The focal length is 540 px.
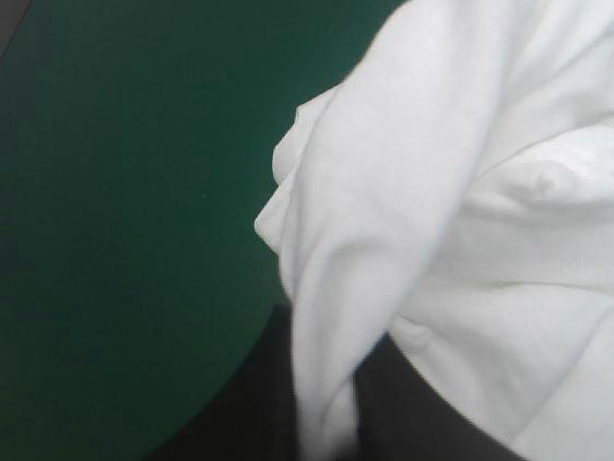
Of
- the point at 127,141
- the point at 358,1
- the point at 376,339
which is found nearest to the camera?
the point at 376,339

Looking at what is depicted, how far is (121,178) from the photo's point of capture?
39.5 centimetres

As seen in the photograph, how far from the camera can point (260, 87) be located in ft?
1.099

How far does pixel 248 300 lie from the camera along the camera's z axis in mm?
311

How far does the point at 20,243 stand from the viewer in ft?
1.467

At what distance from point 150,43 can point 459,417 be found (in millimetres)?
397

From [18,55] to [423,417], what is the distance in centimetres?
55.6

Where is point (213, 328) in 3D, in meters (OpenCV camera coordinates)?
(-0.055, 0.057, 0.321)

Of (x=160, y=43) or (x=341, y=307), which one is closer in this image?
(x=341, y=307)

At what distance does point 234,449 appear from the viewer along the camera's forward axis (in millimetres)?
69

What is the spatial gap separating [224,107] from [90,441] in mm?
232

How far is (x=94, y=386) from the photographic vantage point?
368mm

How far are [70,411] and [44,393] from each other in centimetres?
3.3

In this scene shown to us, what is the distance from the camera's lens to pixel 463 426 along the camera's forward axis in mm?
74

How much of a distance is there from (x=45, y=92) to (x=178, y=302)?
258mm

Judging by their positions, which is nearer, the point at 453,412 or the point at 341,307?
the point at 453,412

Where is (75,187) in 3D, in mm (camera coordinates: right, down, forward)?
(-179, -34, 422)

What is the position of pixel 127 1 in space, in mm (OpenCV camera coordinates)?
(-146, -186, 433)

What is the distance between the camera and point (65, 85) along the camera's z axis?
45.8 cm

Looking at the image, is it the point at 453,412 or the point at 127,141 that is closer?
the point at 453,412

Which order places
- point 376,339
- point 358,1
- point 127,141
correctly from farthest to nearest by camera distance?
point 127,141
point 358,1
point 376,339

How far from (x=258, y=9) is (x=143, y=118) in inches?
4.64

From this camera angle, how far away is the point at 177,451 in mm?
69
